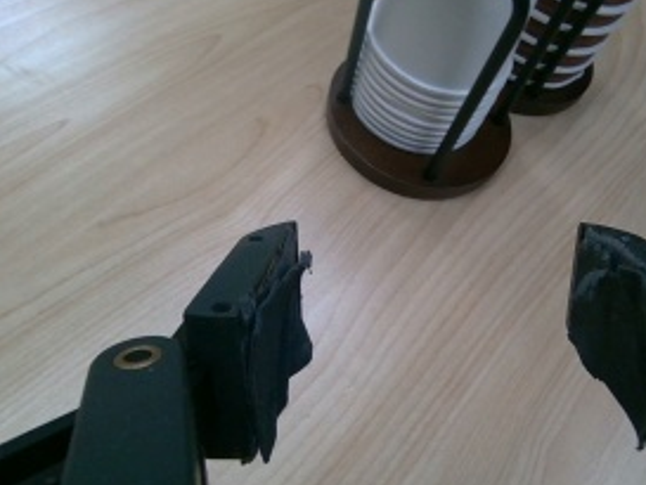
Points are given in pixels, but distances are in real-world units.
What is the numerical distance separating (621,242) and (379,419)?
146 millimetres

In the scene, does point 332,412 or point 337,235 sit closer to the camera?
point 332,412

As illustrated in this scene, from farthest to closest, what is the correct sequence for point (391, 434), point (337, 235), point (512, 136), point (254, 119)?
point (512, 136), point (254, 119), point (337, 235), point (391, 434)

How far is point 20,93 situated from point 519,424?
0.285 m

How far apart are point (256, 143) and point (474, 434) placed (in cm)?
17.7

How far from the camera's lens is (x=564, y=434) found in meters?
0.217

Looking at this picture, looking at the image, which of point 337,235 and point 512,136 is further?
point 512,136

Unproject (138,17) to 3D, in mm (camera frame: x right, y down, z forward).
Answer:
(-103, -127, 305)

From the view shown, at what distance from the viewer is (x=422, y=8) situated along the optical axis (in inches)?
8.20

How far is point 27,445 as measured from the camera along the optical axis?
0.066 meters

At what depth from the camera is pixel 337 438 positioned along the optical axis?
206 millimetres

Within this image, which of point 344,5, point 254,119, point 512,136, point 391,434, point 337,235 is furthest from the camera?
point 344,5

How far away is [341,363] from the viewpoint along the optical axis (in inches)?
8.72

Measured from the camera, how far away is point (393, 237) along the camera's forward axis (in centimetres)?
25.6

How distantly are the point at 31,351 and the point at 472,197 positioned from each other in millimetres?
214

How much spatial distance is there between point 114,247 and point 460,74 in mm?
170

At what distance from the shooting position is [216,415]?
0.251ft

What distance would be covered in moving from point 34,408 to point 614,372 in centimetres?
19.8

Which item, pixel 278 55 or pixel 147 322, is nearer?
pixel 147 322

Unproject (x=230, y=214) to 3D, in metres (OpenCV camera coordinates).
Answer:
(-0.043, -0.013, 0.251)

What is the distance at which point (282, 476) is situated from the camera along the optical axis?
19.7 centimetres

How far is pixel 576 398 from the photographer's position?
22.6cm

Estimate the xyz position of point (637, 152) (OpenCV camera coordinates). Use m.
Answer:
(0.204, -0.059, 0.311)
